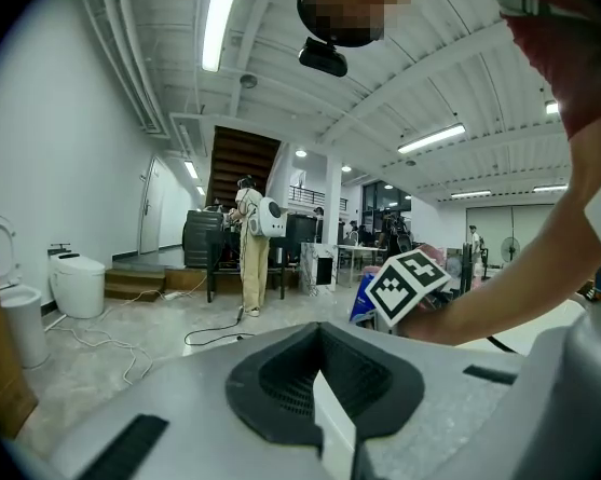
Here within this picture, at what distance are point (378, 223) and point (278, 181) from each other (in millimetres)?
3945

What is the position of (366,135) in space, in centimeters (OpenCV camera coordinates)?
(122.7, -202.7, 265.5)

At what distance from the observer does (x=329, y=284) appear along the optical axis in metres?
2.535

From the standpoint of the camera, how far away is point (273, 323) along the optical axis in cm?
150.3

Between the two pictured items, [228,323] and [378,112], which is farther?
[378,112]

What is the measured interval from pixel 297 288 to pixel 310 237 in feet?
3.219

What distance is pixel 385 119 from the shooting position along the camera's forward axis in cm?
211.8

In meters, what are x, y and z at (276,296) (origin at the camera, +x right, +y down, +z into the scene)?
(-0.353, 0.817, 2.297)

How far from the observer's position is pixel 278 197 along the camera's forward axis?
3215mm

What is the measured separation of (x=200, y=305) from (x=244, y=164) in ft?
9.815

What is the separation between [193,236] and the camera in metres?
2.240

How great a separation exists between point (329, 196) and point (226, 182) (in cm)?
247.8

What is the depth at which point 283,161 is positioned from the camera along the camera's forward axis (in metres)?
3.200

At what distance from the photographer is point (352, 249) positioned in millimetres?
3087

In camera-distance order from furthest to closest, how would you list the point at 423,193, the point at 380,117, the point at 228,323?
1. the point at 423,193
2. the point at 380,117
3. the point at 228,323

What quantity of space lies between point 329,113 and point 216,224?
256.1cm

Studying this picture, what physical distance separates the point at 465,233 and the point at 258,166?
22.907 ft

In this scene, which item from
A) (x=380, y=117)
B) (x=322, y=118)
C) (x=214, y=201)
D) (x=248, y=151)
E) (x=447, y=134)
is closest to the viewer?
(x=447, y=134)

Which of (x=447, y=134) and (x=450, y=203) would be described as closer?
(x=447, y=134)

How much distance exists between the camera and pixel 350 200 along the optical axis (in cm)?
610.4

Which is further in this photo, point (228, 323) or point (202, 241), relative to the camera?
point (202, 241)

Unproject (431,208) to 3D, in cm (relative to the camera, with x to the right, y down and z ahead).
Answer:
(509.0, -125.9, 518.4)

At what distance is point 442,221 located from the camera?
15.813ft
